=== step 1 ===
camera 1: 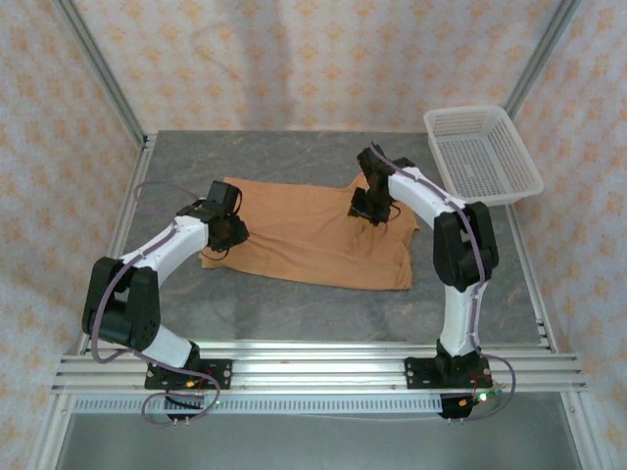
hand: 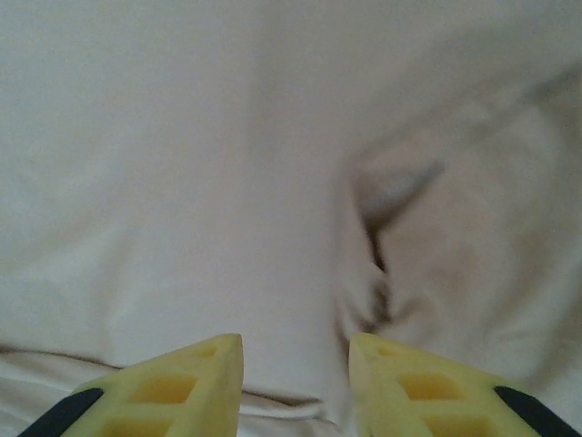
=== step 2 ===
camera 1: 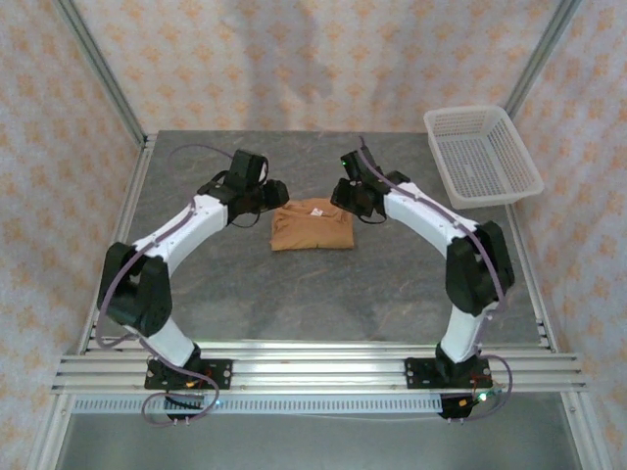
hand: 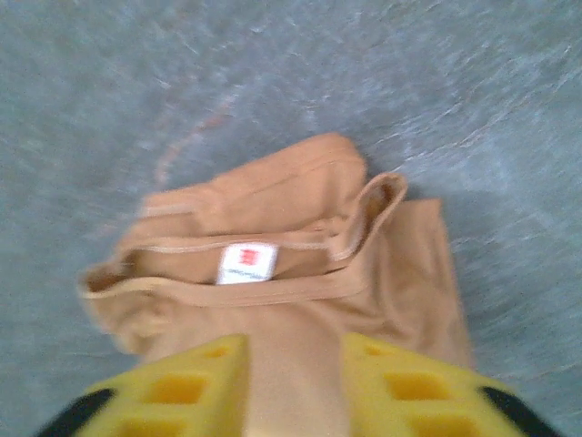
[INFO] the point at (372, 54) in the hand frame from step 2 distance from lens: 20.3 cm
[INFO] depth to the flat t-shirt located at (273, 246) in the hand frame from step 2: 19.4 cm
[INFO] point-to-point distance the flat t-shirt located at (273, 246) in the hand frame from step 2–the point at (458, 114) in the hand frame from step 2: 12.0 cm
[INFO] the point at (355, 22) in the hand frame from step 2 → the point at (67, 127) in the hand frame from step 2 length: 26.5 cm
